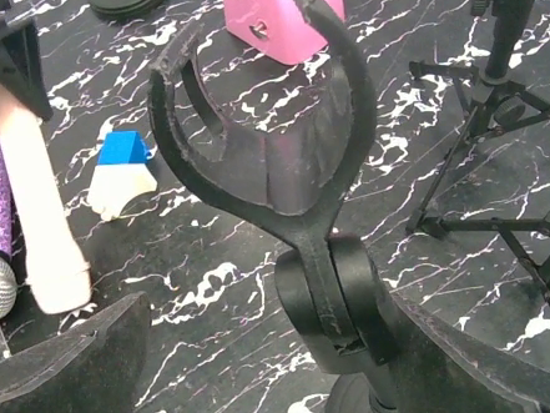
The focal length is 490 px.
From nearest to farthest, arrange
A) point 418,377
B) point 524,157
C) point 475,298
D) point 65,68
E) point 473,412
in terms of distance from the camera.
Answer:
point 473,412, point 418,377, point 475,298, point 524,157, point 65,68

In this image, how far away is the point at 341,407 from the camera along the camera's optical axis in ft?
1.107

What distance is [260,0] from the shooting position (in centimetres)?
47.2

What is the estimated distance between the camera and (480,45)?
0.485 m

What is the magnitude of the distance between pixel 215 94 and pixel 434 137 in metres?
0.223

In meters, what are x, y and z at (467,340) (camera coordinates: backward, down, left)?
(-0.104, 0.029, -0.041)

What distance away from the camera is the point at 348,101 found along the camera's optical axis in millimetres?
110

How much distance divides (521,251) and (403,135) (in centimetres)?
15.4

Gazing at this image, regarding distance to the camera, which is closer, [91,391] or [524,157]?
[91,391]

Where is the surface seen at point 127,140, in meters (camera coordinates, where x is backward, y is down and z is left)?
(-0.461, -0.061, 0.138)

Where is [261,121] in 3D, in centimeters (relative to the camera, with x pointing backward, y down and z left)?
(-48.6, -8.2, 1.4)

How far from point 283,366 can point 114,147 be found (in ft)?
0.832

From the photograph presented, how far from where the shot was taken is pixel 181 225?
0.444 m

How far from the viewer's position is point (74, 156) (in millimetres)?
507

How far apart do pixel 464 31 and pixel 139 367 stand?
47.8cm

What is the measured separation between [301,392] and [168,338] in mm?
117

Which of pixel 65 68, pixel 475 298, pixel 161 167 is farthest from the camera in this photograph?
pixel 65 68

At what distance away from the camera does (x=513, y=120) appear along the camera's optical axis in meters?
0.364

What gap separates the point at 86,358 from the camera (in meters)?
0.097

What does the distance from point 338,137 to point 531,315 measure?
1.013ft

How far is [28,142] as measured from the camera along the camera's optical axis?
0.386m

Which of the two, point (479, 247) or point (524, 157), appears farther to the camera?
point (524, 157)

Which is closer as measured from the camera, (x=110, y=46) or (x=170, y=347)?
(x=170, y=347)
